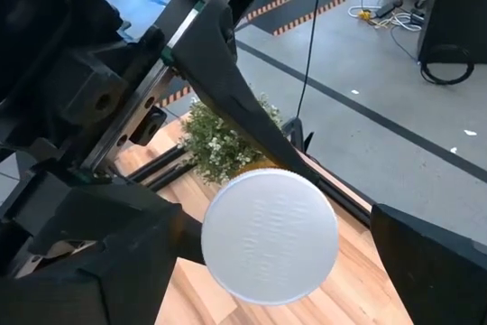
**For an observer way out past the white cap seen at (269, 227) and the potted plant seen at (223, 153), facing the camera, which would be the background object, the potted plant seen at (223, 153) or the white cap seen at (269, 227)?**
the white cap

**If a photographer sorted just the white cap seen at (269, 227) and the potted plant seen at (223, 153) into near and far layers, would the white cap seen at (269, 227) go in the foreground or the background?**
the foreground

